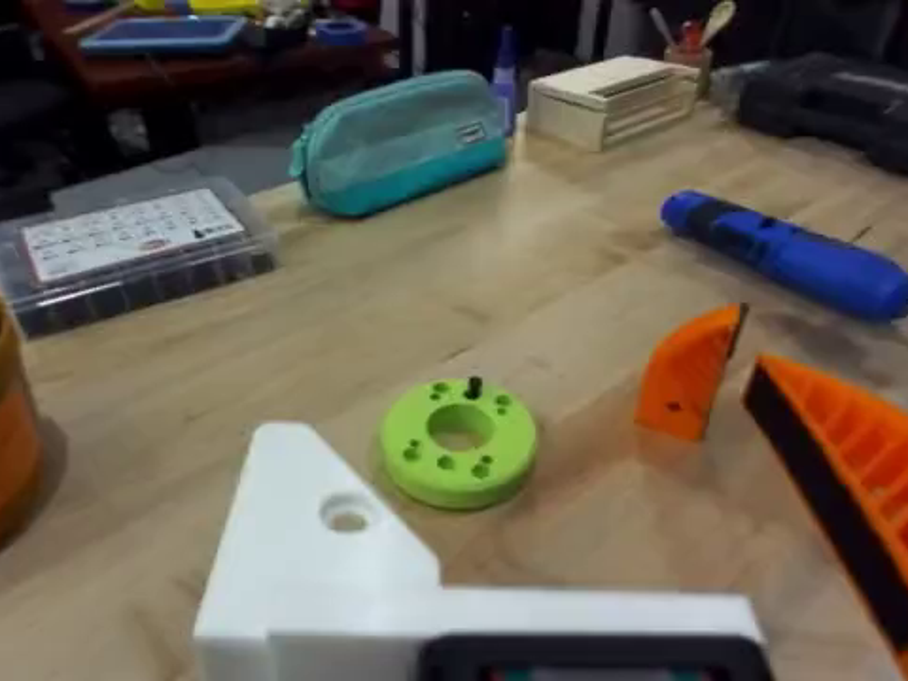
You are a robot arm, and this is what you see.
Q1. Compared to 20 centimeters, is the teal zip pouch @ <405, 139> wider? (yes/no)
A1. no

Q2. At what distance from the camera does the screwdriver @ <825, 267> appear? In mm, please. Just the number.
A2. 510

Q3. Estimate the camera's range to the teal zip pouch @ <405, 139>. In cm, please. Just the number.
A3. 65.7

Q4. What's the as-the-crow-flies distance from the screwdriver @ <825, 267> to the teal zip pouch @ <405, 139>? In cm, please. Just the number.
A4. 37.6

